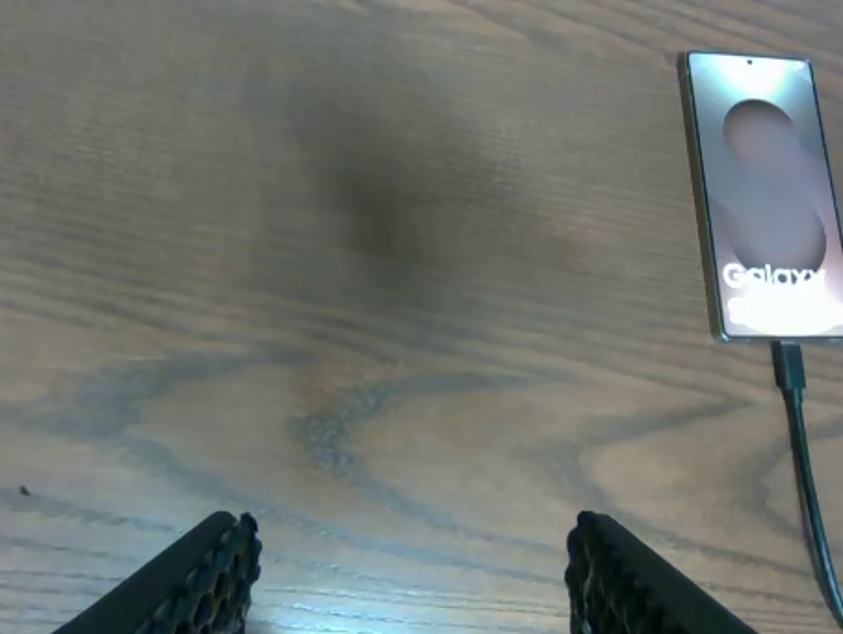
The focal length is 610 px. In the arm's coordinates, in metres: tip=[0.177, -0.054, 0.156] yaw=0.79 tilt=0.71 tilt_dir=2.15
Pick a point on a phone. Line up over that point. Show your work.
Phone: at (773, 253)
Going straight down, the gripper lands at: (340, 504)
Error right in the image ≈ 0.214 m
Error up in the image ≈ 0.125 m
Image right, in the arm's axes = (cos(yaw), sin(yaw)) = (cos(0.79), sin(0.79)) = (0.704, 0.710)
Image up, in the arm's axes = (-sin(yaw), cos(yaw)) = (-0.710, 0.704)
Move = error right × image right + error up × image up = 0.214 × (0.704, 0.710) + 0.125 × (-0.710, 0.704) = (0.062, 0.240) m
New position = tip + move = (0.177, -0.054) + (0.062, 0.240) = (0.239, 0.186) m
Length of the move = √(0.062² + 0.240²) = 0.248 m
Lined up before moving (within 0.02 m)? 0.248 ≥ 0.02, so no
